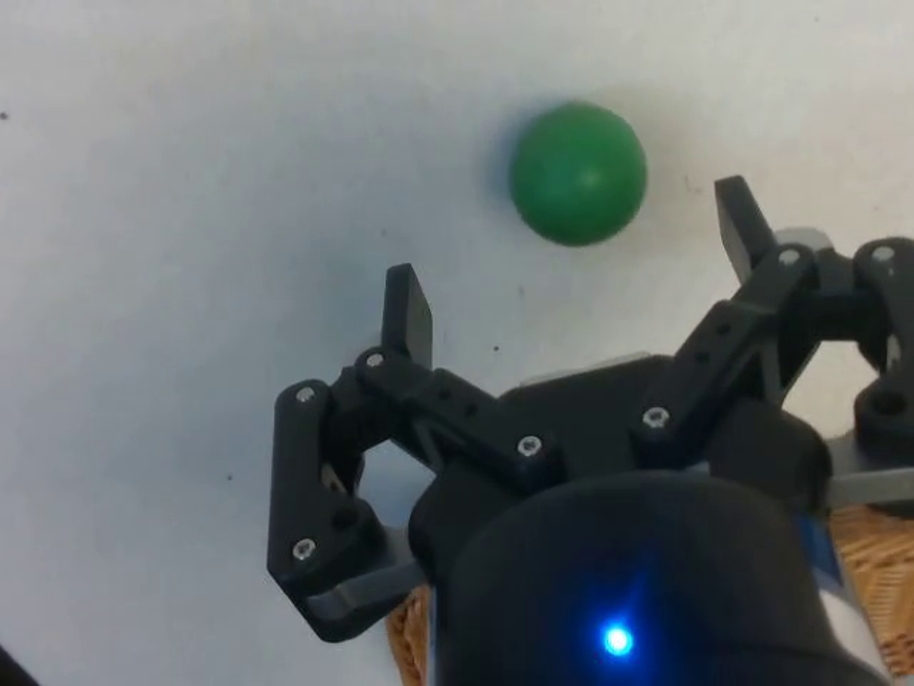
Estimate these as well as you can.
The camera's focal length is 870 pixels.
If this photo were flipped top-to-bottom, on which side would the woven wicker basket @ column 874, row 542 appear, left or right?

right

Of right or left, which half of the picture lacks the part of the woven wicker basket @ column 874, row 542?

left

